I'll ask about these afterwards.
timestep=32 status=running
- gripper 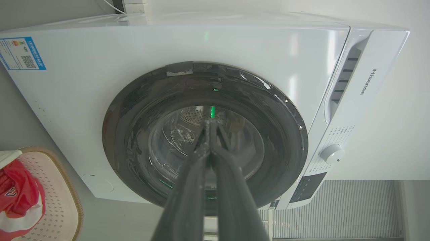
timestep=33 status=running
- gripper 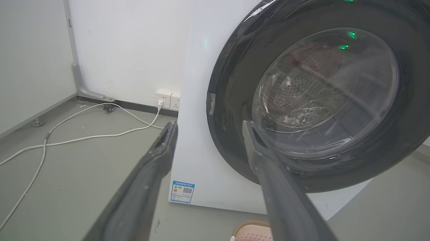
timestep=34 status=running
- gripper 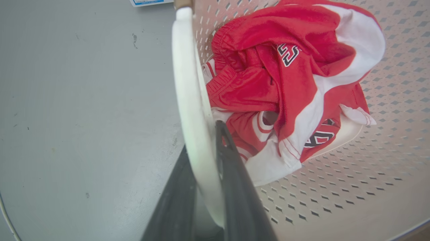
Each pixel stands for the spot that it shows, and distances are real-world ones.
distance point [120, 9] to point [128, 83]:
20.6 cm
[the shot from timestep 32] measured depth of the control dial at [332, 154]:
44.1 cm
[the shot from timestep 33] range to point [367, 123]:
38.3 cm
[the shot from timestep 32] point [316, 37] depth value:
29.8 cm
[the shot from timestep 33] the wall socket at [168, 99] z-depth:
106.7 cm
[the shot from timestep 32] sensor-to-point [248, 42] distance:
29.7 cm
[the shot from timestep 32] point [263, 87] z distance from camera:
30.0 cm
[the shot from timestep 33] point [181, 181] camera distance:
50.7 cm
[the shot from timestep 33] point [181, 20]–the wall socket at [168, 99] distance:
46.7 cm
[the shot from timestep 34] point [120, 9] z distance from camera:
43.1 cm
